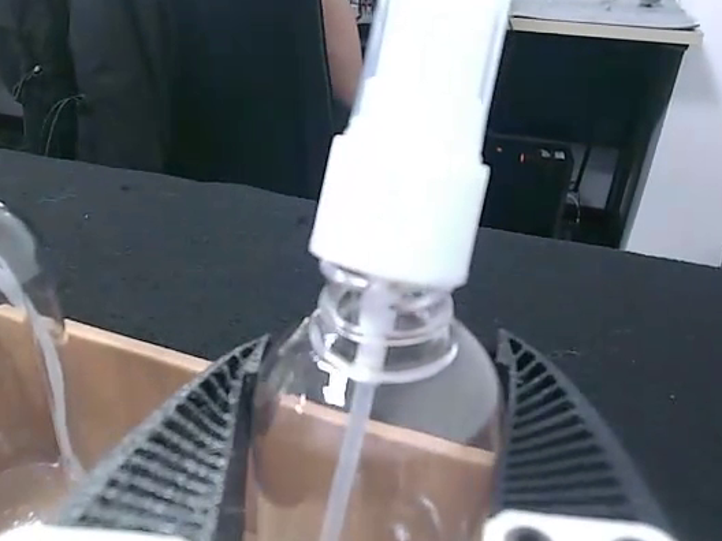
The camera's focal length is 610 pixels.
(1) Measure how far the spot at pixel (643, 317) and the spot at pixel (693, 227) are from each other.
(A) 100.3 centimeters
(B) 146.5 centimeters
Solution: B
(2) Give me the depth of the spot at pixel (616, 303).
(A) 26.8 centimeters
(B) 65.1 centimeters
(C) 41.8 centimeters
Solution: A
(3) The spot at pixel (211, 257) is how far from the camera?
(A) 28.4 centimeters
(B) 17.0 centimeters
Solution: A
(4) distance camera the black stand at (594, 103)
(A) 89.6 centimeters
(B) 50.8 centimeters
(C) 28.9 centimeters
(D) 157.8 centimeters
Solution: D
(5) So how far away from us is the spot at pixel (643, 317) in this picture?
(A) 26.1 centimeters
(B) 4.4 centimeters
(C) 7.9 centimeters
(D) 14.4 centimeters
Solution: A
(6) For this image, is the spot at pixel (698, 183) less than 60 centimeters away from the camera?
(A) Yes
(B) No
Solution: B
